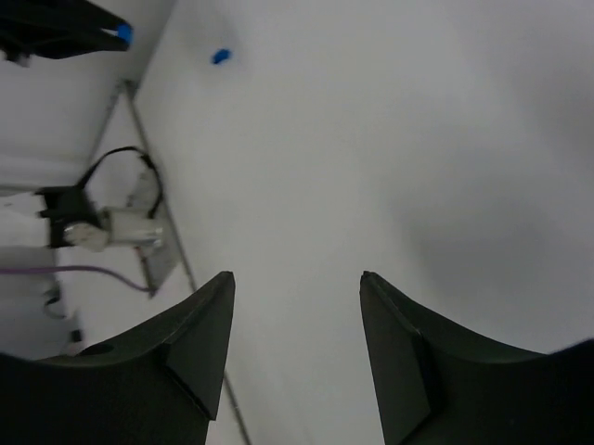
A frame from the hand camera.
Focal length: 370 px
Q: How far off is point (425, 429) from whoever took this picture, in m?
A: Around 0.07 m.
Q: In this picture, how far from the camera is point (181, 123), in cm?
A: 57 cm from the camera.
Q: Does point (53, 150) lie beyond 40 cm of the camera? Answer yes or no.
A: Yes.
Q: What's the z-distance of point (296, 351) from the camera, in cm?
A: Roughly 39 cm from the viewpoint.
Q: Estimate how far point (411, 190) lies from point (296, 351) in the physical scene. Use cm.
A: About 21 cm, straight-line.
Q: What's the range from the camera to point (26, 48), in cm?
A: 32 cm, roughly.
